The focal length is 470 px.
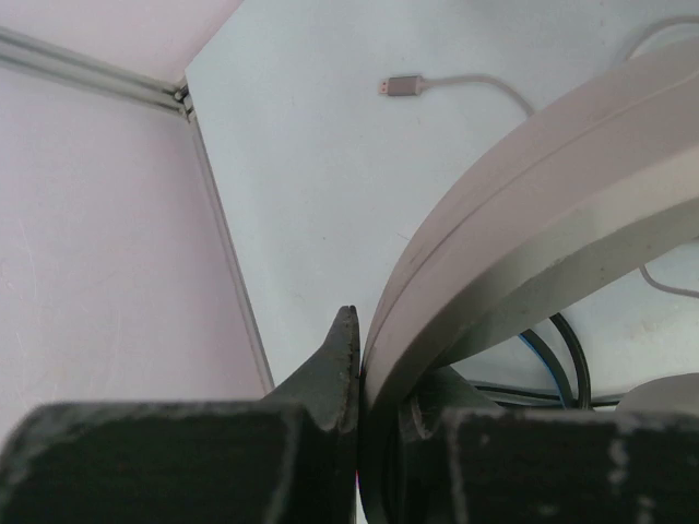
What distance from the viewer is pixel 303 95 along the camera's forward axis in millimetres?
542

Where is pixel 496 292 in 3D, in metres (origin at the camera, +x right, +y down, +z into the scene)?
(0.022, 0.004, 0.068)

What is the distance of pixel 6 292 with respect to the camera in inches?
19.03

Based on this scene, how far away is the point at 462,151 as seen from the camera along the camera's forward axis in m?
0.416

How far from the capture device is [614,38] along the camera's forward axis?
33.7 centimetres

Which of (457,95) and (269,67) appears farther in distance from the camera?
(269,67)

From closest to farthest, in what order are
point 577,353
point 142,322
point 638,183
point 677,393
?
point 638,183, point 677,393, point 577,353, point 142,322

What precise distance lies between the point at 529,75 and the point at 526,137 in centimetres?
34.8

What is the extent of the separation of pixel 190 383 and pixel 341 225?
10.59 inches

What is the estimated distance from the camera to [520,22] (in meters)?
0.383

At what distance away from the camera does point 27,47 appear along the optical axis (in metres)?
0.586

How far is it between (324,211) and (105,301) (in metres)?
0.267

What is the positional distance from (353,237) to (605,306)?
25.2 cm

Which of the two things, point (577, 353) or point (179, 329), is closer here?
point (577, 353)

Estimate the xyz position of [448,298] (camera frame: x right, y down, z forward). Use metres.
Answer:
(0.015, 0.006, 0.071)

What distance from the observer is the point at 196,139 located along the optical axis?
721 mm

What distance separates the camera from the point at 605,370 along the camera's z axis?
1.117 ft

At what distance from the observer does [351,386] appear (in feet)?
0.286

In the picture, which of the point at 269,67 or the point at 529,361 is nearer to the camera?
the point at 529,361

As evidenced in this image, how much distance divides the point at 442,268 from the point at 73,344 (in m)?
0.530

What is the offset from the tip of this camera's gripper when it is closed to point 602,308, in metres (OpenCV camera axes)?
(0.183, 0.017, 0.193)

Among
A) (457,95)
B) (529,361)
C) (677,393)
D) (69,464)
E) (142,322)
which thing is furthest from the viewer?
(142,322)

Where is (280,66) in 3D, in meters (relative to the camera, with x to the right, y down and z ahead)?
(-0.081, -0.233, 0.566)

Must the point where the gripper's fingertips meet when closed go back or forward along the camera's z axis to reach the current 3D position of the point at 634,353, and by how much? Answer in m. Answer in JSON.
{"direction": "forward", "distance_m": 0.179}

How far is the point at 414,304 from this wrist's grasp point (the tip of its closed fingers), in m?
0.070

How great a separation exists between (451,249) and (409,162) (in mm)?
390

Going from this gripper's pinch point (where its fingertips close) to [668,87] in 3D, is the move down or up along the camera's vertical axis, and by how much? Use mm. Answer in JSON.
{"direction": "up", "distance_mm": 43}
